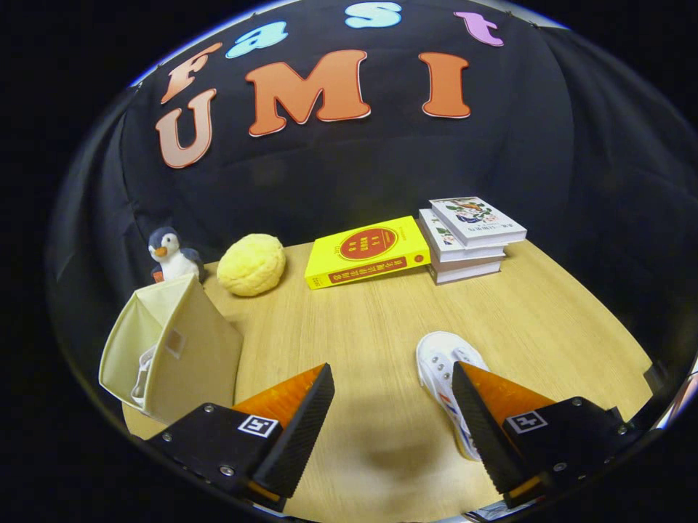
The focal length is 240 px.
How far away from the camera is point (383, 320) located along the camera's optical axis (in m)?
0.40

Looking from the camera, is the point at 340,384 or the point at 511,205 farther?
the point at 511,205

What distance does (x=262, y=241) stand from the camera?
0.52 metres

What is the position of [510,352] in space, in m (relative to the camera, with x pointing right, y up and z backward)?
(0.233, -0.156, -0.267)

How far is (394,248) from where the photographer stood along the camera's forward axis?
18.90 inches

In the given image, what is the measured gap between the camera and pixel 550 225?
0.69 meters

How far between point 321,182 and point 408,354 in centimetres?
59.3

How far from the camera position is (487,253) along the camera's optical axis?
17.07 inches

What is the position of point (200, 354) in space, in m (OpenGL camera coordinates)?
(-0.216, -0.141, -0.262)

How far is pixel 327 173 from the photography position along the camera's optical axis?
0.67 metres

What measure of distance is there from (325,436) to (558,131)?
44.98 inches

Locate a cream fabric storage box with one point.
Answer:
(172, 349)

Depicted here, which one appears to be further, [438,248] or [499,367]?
[438,248]

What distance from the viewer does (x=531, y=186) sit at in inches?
24.72

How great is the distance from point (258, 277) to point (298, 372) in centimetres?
24.7

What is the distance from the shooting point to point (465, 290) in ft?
1.38

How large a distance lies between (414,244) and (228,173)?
0.65 metres

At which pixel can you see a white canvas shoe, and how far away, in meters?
[438, 363], 0.248 meters

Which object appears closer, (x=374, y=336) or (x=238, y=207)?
(x=374, y=336)
